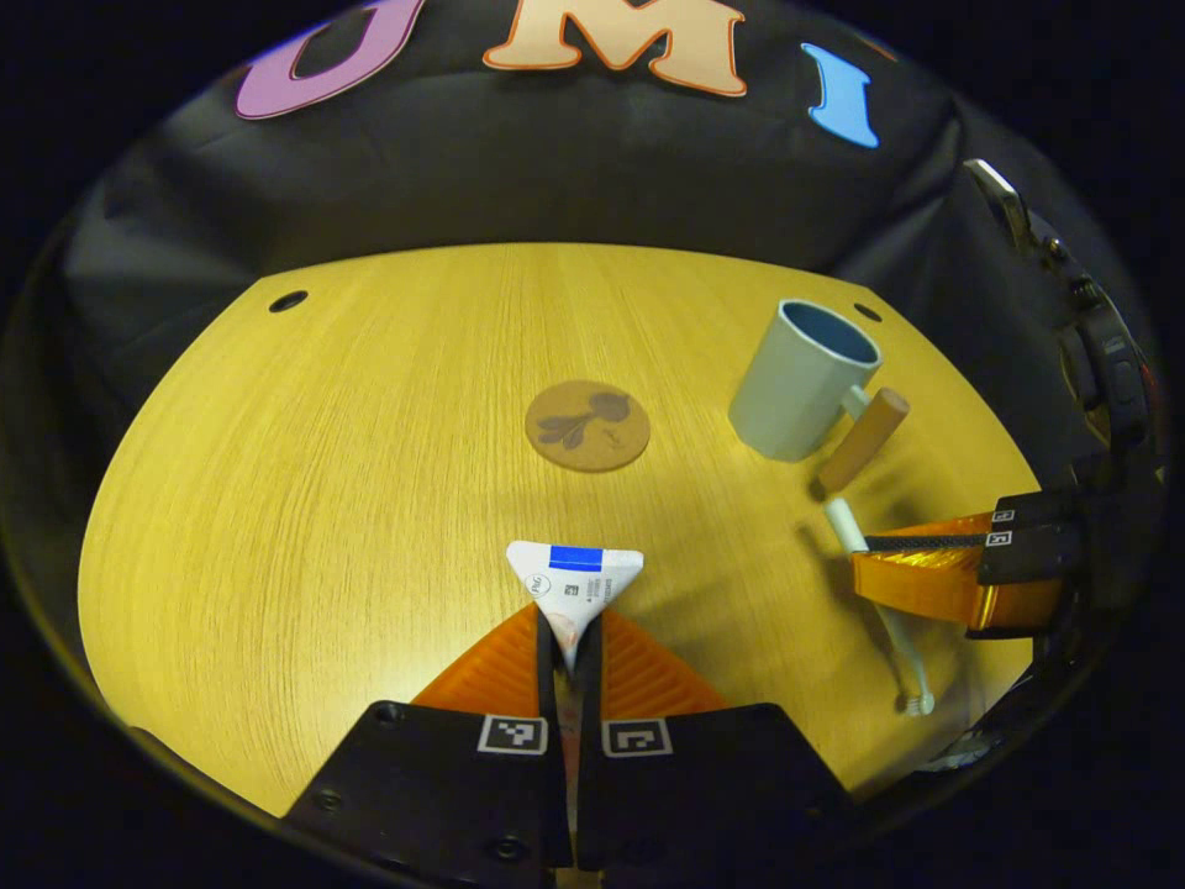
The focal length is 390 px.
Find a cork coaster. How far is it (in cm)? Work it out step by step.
Position in the image: (588, 425)
Opposite edges: (525, 426), (649, 426)
Apparent span = 649 − 525 = 124 px
Real span ≈ 8.7 cm
Depth = focal length × real span / apparent span = 390 × 8.7 / 124 = 27.4 cm
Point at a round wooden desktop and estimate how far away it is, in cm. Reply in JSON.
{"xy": [307, 494], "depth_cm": 21.5}
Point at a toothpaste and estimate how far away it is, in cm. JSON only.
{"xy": [574, 579], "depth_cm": 12.9}
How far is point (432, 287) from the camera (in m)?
0.395
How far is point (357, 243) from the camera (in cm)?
43.0
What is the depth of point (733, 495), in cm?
24.4
